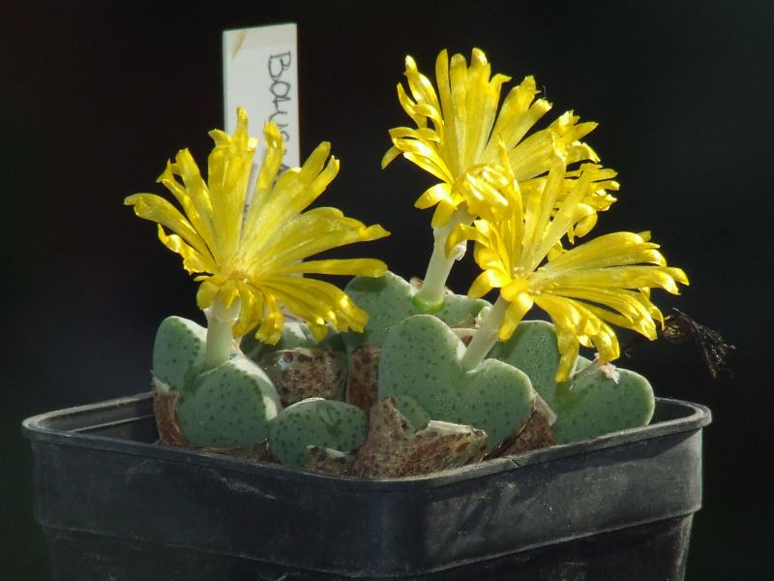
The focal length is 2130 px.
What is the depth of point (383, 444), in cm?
25.4
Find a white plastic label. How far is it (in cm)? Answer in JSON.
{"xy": [262, 84], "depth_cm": 30.8}
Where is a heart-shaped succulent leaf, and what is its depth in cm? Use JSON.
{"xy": [582, 390], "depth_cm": 26.8}
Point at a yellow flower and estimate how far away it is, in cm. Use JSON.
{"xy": [260, 234], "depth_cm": 26.2}
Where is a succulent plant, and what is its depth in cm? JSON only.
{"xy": [401, 313], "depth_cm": 27.4}
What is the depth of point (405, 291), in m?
0.275
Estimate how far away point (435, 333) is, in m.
0.259
